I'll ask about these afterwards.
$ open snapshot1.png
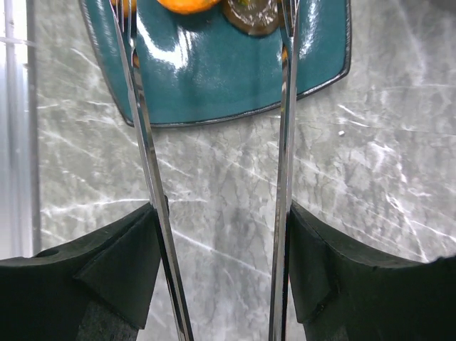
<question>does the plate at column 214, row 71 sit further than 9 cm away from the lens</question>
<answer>Yep.</answer>
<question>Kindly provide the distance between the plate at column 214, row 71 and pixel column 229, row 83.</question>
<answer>1.5 cm.</answer>
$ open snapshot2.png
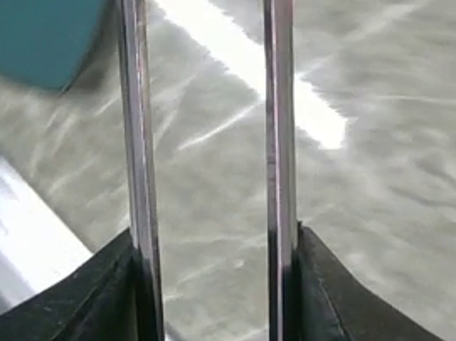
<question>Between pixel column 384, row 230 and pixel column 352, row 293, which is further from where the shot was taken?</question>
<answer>Pixel column 384, row 230.</answer>
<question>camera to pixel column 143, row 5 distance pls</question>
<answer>43.0 cm.</answer>
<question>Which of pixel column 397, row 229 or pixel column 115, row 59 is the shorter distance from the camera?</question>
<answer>Pixel column 397, row 229.</answer>
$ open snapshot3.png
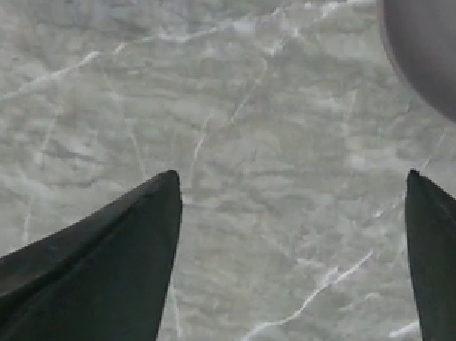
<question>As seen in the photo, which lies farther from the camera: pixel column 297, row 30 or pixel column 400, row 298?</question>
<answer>Pixel column 400, row 298.</answer>
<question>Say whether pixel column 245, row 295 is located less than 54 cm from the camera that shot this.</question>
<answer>Yep.</answer>
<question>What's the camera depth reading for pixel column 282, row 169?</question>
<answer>25.9 cm.</answer>
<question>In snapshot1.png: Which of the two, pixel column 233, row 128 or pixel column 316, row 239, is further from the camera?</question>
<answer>Pixel column 233, row 128.</answer>
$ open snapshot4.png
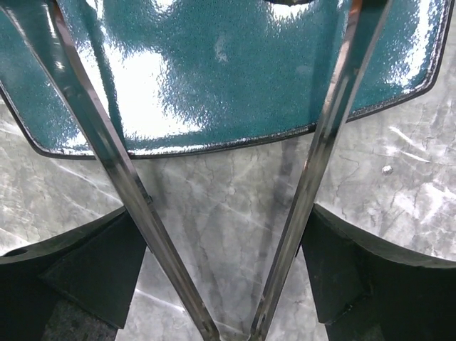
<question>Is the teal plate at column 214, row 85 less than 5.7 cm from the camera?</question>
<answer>Nope.</answer>
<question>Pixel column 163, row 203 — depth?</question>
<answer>15.4 cm.</answer>
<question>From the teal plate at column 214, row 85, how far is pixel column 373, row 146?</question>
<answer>8.9 cm.</answer>
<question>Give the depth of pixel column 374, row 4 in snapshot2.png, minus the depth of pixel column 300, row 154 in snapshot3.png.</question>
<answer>11.4 cm.</answer>
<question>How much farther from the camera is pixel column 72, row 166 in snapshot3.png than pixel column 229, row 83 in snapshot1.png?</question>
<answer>10.1 cm.</answer>
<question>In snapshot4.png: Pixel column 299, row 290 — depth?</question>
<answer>17.6 cm.</answer>
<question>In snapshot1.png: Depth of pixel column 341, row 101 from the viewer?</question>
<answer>22.4 cm.</answer>
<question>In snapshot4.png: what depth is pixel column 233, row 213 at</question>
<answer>15.7 cm.</answer>
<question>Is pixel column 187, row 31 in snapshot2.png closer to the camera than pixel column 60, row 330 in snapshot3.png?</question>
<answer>Nope.</answer>
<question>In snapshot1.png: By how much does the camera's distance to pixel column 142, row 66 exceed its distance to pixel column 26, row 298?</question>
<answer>15.6 cm.</answer>
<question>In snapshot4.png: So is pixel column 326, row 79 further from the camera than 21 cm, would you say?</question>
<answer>Nope.</answer>
